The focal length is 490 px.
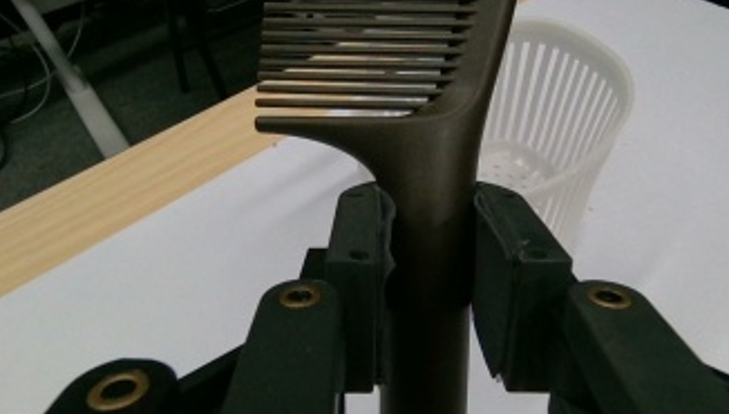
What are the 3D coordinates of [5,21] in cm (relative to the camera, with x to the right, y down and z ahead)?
(-105.9, -54.8, 151.5)

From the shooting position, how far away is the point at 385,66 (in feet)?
0.33

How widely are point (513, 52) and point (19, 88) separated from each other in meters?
1.79

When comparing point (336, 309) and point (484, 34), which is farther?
point (484, 34)

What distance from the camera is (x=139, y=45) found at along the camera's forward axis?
5.608 ft

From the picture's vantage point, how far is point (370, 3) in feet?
0.33

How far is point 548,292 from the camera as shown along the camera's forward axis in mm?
75

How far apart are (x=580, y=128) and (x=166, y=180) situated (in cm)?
28.7

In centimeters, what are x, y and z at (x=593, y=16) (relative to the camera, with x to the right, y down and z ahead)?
(20.7, -17.2, 43.0)

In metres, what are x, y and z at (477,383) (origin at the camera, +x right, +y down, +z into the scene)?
(0.055, 0.086, 0.231)

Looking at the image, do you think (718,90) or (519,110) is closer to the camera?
(519,110)

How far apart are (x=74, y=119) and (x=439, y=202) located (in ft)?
5.40

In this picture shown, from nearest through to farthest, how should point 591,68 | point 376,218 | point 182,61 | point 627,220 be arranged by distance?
point 376,218
point 591,68
point 627,220
point 182,61

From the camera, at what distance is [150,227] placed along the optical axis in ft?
1.03

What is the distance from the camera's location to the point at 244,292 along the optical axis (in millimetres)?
275

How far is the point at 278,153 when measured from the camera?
1.135ft

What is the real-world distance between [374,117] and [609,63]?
0.623 feet

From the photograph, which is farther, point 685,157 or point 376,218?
point 685,157

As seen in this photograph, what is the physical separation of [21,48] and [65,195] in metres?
1.68

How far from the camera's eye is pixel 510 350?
0.08 metres

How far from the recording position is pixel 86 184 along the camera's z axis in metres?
0.37

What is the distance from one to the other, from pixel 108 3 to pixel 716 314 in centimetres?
205.9

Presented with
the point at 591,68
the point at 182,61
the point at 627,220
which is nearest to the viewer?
the point at 591,68
